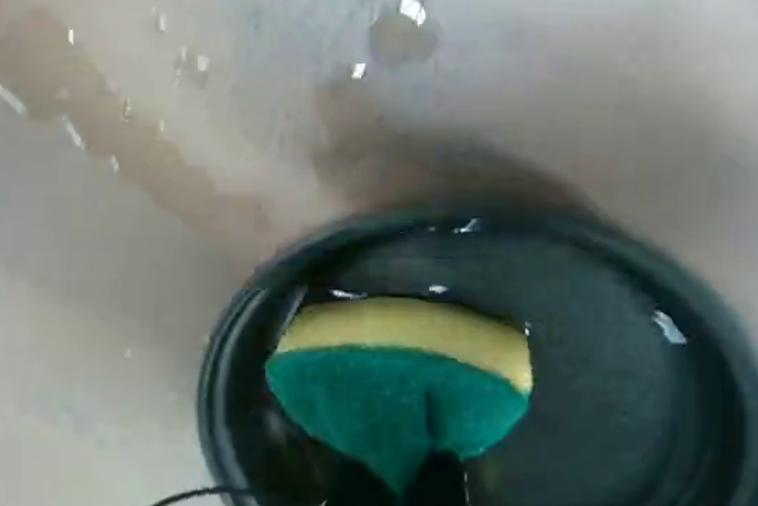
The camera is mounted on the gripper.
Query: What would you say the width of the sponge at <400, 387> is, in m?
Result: 0.064
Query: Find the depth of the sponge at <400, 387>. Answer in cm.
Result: 13.7
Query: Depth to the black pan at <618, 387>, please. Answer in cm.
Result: 16.5
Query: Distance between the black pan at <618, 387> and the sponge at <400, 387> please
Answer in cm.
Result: 7.0
